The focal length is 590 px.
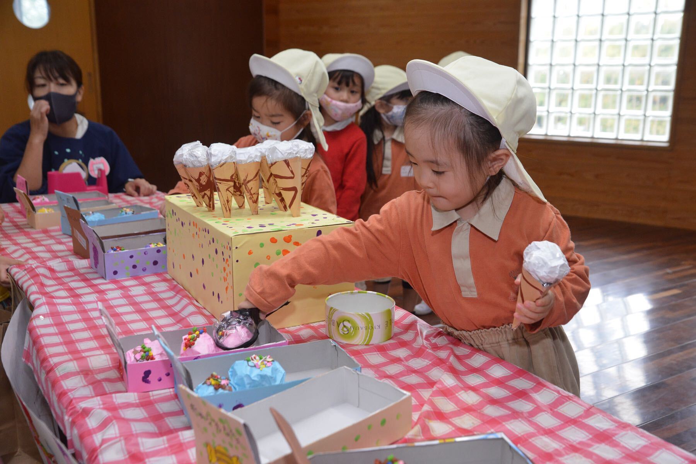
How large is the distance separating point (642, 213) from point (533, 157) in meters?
1.04

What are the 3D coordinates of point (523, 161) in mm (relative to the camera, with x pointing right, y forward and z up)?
(1599, 5348, 640)

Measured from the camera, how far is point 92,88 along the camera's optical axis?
15.9 ft

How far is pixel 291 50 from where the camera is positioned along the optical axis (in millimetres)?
2090

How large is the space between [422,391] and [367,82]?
1.94 m

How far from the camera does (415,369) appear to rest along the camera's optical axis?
3.58 feet

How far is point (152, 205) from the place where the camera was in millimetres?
2418

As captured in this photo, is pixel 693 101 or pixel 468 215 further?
pixel 693 101

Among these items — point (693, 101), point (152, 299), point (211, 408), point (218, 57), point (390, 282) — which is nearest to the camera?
point (211, 408)

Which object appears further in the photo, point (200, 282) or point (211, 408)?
point (200, 282)

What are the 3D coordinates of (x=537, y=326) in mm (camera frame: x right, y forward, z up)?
(326, 1010, -163)

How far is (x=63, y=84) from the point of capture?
97.9 inches

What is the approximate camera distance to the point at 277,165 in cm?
138

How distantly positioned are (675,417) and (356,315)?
1.53 meters

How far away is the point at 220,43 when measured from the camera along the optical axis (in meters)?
5.66

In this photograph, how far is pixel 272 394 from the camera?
877 mm

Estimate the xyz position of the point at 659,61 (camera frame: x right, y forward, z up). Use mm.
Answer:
(2599, 4887, 1423)

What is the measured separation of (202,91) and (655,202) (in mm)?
4172

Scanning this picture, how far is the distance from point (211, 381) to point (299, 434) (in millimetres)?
158

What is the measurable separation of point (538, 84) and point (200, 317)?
499 cm

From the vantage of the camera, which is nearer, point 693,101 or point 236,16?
point 693,101

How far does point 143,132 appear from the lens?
5289mm

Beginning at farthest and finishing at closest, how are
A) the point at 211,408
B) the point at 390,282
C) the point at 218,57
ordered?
the point at 218,57 > the point at 390,282 > the point at 211,408
